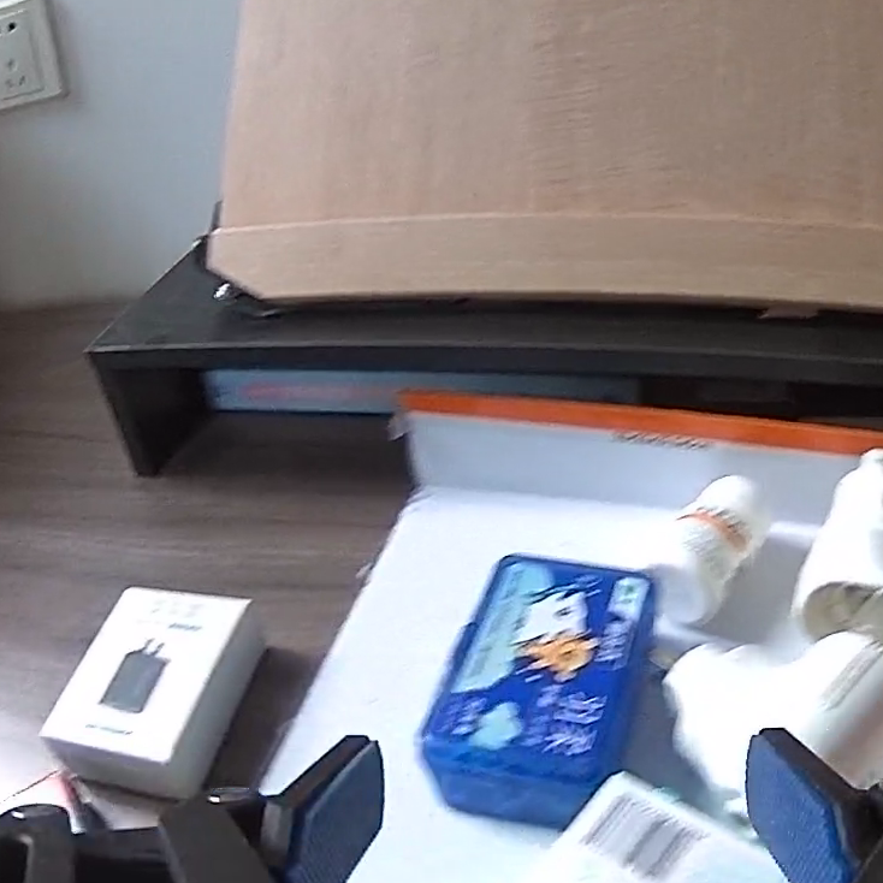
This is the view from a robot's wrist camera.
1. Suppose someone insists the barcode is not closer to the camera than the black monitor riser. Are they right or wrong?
Wrong.
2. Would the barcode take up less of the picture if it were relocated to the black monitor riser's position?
Yes.
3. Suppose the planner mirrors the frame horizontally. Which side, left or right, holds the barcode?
Left.
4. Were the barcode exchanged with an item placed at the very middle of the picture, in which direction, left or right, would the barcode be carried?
Left.
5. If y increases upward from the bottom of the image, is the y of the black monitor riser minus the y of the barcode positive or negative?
Positive.
